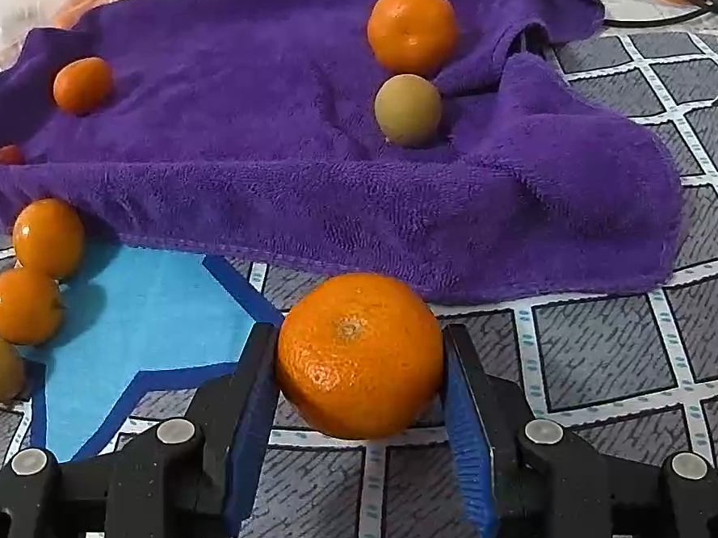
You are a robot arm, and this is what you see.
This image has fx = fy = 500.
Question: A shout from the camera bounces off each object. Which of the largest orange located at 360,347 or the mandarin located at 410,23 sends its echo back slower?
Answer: the mandarin

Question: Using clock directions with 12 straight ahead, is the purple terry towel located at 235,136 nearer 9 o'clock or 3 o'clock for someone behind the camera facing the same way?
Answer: 9 o'clock

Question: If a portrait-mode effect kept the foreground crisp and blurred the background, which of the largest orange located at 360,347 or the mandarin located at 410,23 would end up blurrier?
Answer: the mandarin

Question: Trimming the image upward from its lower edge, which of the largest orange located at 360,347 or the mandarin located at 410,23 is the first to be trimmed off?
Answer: the largest orange

